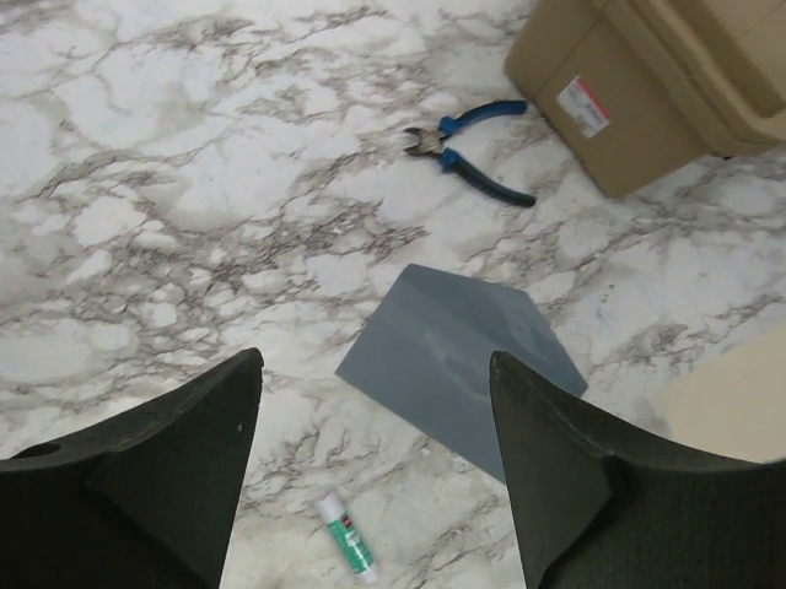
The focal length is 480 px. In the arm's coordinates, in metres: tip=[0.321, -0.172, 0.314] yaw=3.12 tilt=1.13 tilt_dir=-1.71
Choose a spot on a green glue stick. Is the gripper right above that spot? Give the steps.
Green glue stick: at (334, 514)
Going straight down, the gripper lands at: (310, 400)
Gap right in the image ≈ 0.022 m
Gap up in the image ≈ -0.095 m
Image right, in the arm's axes = (cos(yaw), sin(yaw)) = (cos(3.12), sin(3.12)) = (-1.000, 0.022)
Image up, in the arm's axes = (-sin(yaw), cos(yaw)) = (-0.022, -1.000)
Move = gap right × image right + gap up × image up = 0.022 × (-1.000, 0.022) + (-0.095) × (-0.022, -1.000) = (-0.020, 0.095) m
Target = tip + move = (0.321, -0.172) + (-0.020, 0.095) = (0.301, -0.077) m
Distance to move = √((-0.020)² + 0.095²) = 0.097 m
Lined up (within 0.02 m)? 0.097 ≥ 0.02, so no
